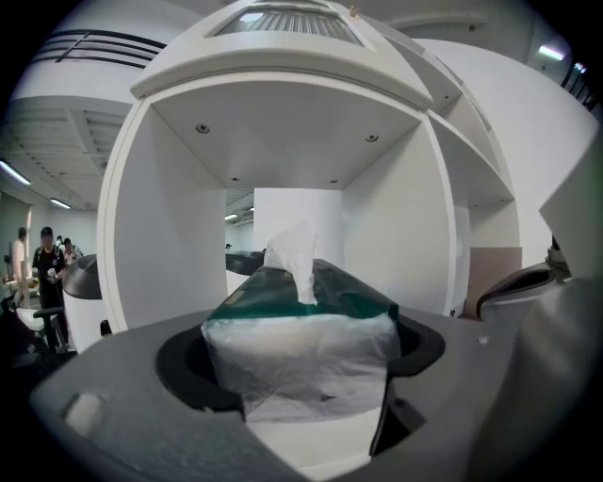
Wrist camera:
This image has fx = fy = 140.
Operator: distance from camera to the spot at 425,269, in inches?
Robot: 4.6
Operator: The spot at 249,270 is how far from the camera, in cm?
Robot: 73.8
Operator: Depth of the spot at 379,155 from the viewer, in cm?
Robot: 16.7
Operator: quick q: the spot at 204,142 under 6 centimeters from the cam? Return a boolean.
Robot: false
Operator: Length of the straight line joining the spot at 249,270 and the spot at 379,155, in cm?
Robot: 75.3
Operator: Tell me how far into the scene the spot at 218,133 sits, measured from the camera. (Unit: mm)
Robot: 118
